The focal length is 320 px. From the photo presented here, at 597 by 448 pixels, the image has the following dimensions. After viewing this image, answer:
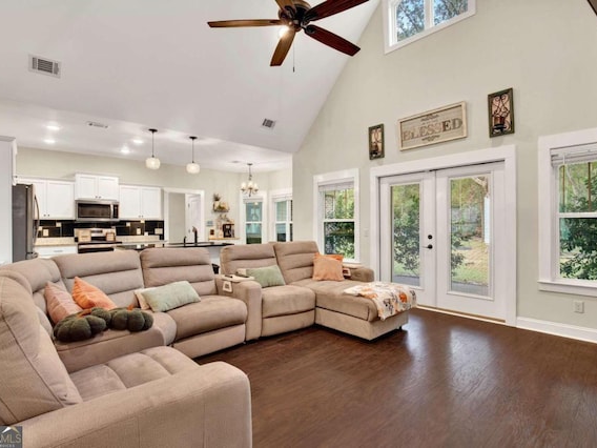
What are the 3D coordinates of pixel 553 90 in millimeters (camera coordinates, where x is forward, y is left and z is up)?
(3549, -2791, 1456)

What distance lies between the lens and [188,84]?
4607mm

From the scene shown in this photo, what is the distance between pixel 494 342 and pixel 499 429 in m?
1.64

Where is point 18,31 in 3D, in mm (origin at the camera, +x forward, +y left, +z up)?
(3273, 2916, 2006)

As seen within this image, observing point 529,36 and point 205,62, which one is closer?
point 529,36

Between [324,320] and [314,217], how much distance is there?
9.35 ft

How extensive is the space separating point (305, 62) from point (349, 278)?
138 inches

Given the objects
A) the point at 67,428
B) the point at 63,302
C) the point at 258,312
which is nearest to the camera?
the point at 67,428

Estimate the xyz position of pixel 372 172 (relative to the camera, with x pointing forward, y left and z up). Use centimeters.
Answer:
(528, -122, 84)

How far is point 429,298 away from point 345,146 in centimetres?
289

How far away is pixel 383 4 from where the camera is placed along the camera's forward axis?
509cm

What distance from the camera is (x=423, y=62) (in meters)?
4.68

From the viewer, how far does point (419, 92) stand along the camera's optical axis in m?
4.72

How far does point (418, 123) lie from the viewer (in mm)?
4703

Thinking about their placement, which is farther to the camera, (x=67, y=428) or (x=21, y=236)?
(x=21, y=236)

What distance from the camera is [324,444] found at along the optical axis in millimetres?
1767

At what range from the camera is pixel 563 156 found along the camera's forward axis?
3525 mm

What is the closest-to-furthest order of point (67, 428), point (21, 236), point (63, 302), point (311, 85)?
point (67, 428), point (63, 302), point (21, 236), point (311, 85)

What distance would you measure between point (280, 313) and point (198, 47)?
359 cm

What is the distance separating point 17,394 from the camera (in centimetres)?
96

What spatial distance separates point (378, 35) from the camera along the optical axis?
17.1 ft

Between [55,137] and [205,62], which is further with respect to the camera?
[55,137]

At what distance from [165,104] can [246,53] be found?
142cm
